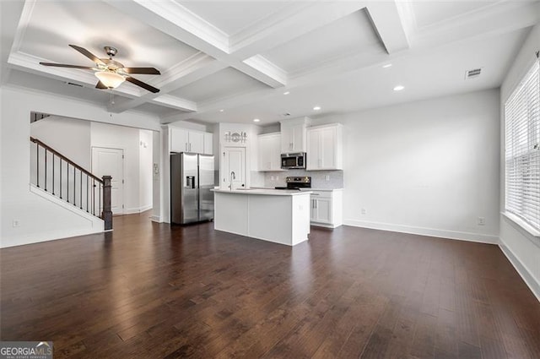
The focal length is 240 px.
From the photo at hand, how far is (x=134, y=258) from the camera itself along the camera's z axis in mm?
3518

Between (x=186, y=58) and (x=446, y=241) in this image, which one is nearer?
(x=186, y=58)

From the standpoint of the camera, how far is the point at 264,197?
14.7 feet

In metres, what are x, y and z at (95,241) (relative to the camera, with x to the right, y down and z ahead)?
(-3.31, 1.17, 4.52)

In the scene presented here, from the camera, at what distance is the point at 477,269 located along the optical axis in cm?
309

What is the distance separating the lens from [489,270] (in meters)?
3.04

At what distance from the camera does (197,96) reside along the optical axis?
5.12 meters

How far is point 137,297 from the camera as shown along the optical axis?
2395 millimetres

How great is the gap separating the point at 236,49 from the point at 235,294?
9.23 ft

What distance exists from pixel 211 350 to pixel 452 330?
1.85 metres

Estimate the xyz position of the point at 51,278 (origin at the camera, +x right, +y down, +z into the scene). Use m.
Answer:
(-2.63, 1.19, 2.86)

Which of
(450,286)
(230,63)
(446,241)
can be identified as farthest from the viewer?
(446,241)

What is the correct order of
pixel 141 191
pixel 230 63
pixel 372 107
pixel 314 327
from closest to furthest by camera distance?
pixel 314 327 < pixel 230 63 < pixel 372 107 < pixel 141 191

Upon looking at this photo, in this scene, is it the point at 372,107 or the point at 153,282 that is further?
the point at 372,107

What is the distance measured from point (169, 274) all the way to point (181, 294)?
1.93ft

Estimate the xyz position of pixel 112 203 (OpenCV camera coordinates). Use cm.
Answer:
(-524, 81, 793)

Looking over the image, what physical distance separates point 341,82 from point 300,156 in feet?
8.54

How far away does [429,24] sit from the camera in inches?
106

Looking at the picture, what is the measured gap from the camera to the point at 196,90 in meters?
4.75

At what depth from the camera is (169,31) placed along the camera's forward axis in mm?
2545

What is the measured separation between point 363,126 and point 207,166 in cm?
421

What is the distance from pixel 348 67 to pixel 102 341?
4.00m

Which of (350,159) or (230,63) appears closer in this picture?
(230,63)
